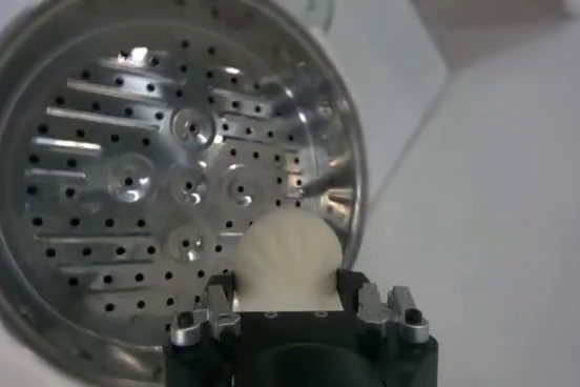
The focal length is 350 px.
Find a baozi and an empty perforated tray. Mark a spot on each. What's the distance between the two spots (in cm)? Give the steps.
Baozi: at (287, 260), depth ≈ 23.3 cm
Empty perforated tray: at (159, 188), depth ≈ 29.9 cm
Gap in the image plane ≈ 11.9 cm
Depth gap = 29.9 - 23.3 = 6.6 cm
Straight-line distance = √(gap in the image plane² + depth gap²) = √(11.9² + 6.6²) = 13.6 cm
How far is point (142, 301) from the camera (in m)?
0.30
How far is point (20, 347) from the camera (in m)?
0.21
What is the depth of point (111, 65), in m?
0.28
